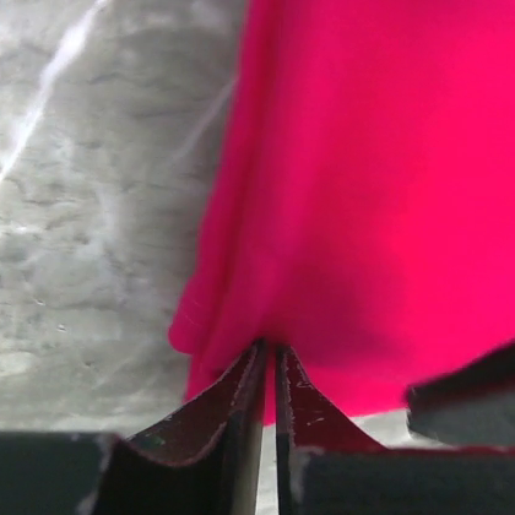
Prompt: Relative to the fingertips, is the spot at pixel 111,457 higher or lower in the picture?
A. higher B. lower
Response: B

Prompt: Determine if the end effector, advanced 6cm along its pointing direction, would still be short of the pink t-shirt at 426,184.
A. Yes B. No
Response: B

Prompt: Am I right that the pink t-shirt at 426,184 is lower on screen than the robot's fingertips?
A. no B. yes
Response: A

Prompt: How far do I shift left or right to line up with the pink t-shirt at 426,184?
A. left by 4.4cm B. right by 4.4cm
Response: B

